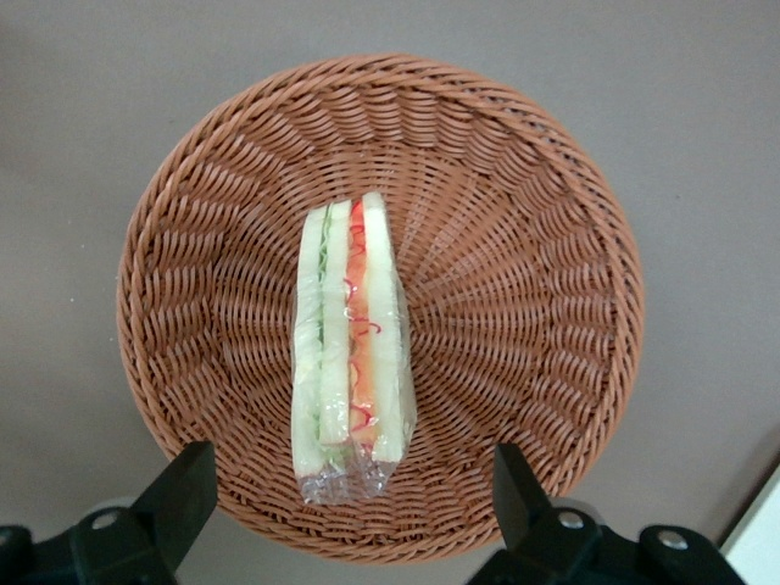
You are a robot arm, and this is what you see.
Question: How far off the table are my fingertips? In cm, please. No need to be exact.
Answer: about 16 cm

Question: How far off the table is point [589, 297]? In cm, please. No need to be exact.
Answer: about 4 cm

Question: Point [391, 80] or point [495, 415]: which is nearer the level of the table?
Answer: point [495, 415]

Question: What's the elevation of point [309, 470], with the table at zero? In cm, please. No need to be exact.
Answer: about 13 cm

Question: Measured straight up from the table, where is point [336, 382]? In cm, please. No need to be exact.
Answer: about 11 cm

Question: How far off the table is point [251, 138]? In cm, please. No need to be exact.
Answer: about 4 cm

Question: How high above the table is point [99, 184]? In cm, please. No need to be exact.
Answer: about 0 cm

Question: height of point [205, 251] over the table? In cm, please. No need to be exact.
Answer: about 2 cm

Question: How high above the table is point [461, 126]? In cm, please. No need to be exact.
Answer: about 4 cm

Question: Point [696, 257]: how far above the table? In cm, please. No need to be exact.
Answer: about 0 cm

